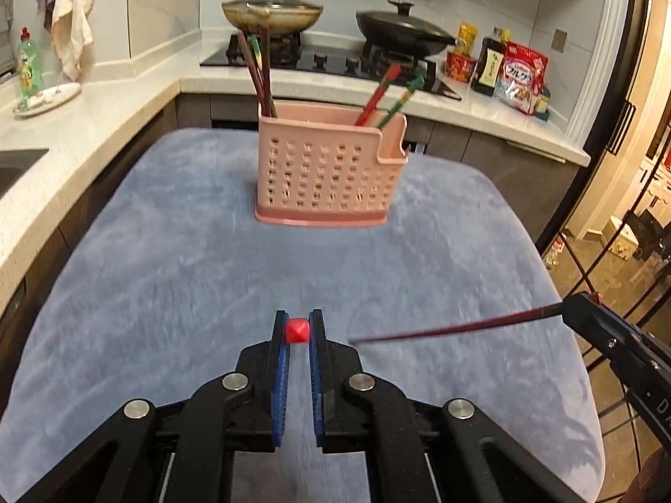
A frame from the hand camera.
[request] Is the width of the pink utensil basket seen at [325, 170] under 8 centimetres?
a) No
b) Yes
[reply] a
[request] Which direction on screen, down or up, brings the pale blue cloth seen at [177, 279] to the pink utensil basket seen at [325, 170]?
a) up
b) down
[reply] a
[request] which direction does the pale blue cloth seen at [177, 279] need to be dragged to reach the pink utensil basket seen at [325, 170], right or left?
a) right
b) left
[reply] a
